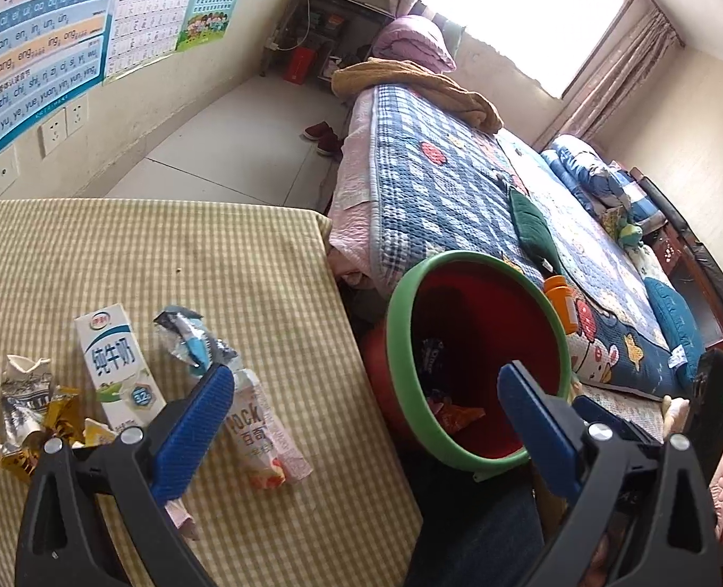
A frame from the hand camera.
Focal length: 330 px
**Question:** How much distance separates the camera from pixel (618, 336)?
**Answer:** 736 mm

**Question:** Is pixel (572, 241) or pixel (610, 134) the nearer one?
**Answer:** pixel (572, 241)

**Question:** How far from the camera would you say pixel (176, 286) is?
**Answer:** 307 mm

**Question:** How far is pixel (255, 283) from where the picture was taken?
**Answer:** 355 mm

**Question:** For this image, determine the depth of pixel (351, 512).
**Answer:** 254 mm

